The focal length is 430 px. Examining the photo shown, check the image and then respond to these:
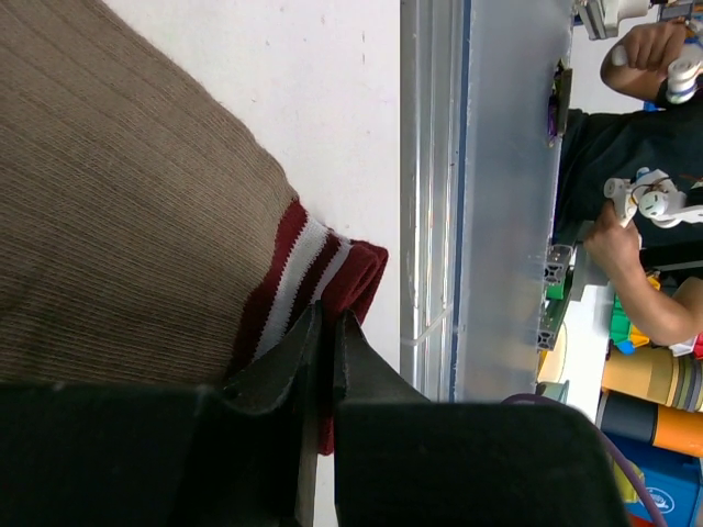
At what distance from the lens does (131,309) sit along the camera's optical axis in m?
0.10

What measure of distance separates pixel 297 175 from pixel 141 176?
0.06 metres

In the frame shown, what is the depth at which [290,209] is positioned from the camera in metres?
0.14

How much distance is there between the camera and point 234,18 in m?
0.12

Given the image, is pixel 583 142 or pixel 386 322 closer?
pixel 386 322

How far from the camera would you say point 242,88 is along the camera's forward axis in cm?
12.3

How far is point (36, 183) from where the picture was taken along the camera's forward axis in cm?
8.2

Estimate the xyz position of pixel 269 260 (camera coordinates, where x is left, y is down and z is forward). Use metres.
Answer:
(0.025, -0.002, 0.136)

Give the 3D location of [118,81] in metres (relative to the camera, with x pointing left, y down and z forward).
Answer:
(0.050, -0.040, 0.093)

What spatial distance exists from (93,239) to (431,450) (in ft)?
0.29

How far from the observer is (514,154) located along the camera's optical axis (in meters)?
0.40

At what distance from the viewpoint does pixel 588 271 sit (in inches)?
34.97

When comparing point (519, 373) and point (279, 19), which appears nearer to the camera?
point (279, 19)

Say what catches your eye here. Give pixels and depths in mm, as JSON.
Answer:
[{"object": "cuff", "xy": [313, 253], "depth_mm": 149}]

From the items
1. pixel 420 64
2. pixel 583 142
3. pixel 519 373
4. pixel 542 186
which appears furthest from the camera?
pixel 583 142

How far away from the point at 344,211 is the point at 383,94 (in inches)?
2.31

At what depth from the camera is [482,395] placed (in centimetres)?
42.5

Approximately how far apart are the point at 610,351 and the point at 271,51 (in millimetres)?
2506
